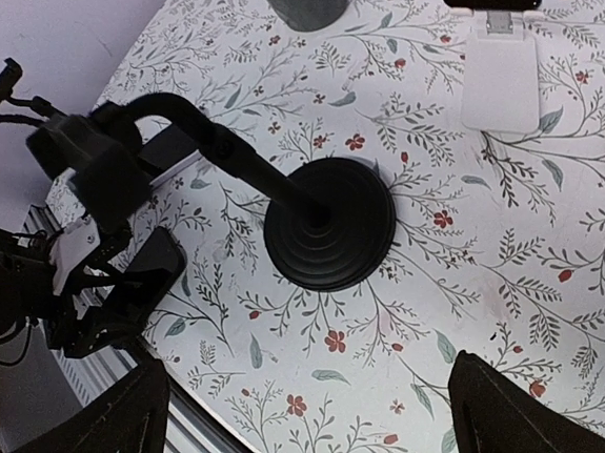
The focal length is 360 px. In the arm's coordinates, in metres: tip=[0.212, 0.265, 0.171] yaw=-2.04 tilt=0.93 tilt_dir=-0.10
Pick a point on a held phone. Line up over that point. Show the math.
Held phone: pixel (150, 269)
Where the gripper would land: (412, 354)
Offset right in the image: about -0.266 m
Offset up in the image: about 0.089 m
Image right, in the arm's axes = (cos(yaw), sin(yaw)) = (cos(-2.04), sin(-2.04)) = (-0.452, -0.892)
Image up, in the arm's axes = (-sin(yaw), cos(yaw)) = (0.892, -0.452)
Move = offset right * image right + offset up * image up = -0.266 * (-0.452, -0.892) + 0.089 * (0.892, -0.452) = (0.200, 0.197) m
New position = tip + move = (0.212, 0.265) + (0.200, 0.197) = (0.412, 0.462) m
Length of the move = sqrt(0.200^2 + 0.197^2) = 0.281 m
Lined up to begin with (within 0.02 m)? 0.281 >= 0.02, so no
